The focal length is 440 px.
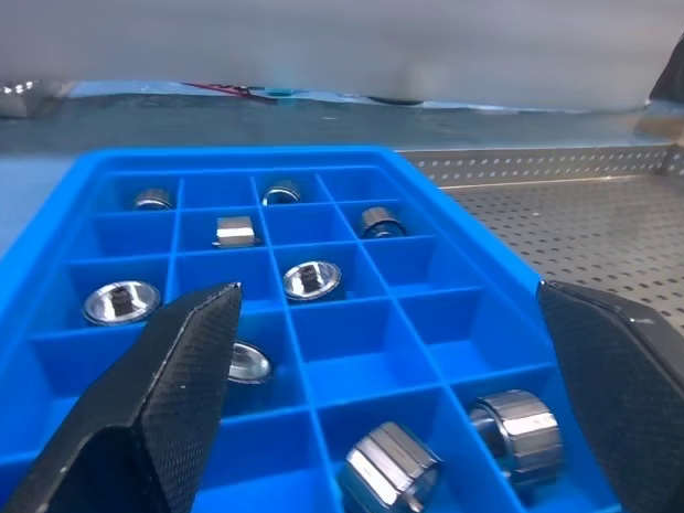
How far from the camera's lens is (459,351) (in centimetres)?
22.5

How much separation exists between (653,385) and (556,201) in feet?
1.39

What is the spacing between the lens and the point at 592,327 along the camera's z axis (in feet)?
0.27

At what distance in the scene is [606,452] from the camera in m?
0.08

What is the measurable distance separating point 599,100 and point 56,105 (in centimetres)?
96.3

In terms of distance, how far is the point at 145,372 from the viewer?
65 mm

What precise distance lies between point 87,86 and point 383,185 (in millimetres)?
572

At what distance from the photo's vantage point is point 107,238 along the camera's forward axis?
0.870ft

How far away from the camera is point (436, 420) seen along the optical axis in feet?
0.55

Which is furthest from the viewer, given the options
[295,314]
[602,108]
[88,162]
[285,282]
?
[602,108]

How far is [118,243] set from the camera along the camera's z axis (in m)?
0.27

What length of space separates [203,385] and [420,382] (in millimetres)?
122

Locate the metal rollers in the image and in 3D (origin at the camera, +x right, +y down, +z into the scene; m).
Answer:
(312, 279), at (-0.015, 0.012, 0.235)

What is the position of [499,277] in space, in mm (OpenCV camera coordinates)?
(77, 10, 212)

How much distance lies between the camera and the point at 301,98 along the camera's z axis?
755 mm

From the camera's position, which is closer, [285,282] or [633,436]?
[633,436]

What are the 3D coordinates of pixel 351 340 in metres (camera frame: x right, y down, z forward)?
(0.005, 0.041, 0.212)

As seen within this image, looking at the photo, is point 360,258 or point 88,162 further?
point 88,162
